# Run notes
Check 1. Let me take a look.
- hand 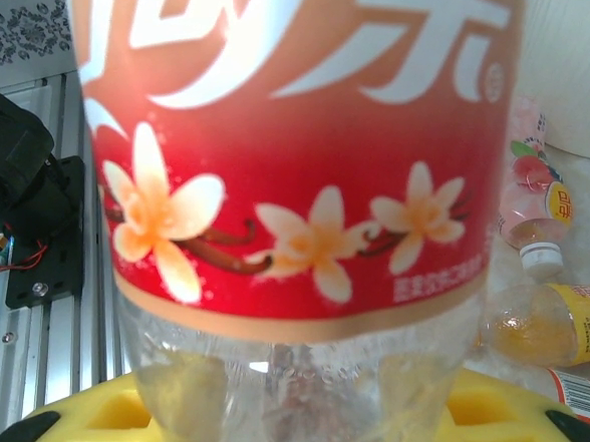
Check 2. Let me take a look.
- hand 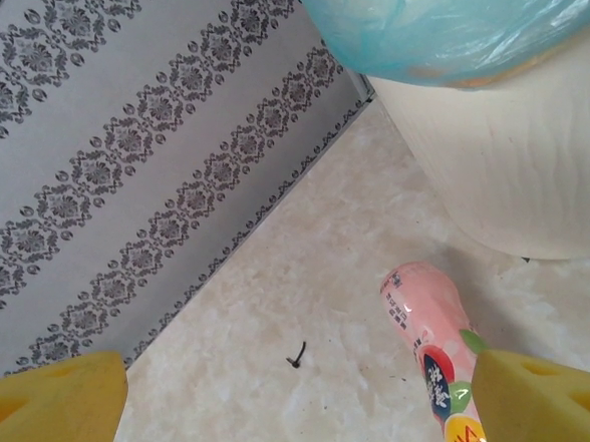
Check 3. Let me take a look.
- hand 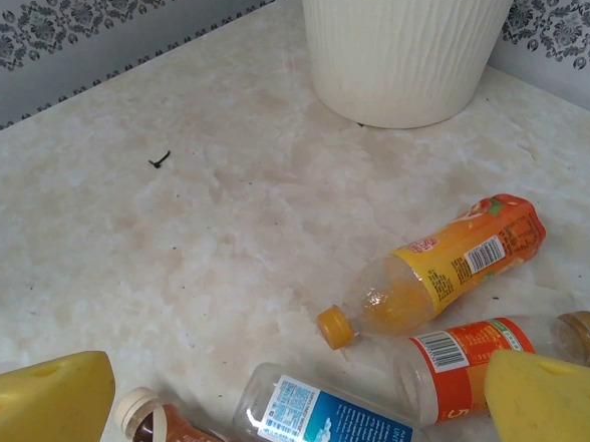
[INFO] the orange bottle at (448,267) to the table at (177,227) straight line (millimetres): 269
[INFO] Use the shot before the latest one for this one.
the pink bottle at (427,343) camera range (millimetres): 308
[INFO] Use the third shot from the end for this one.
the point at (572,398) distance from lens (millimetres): 249
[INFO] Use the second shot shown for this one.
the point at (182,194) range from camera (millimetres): 595
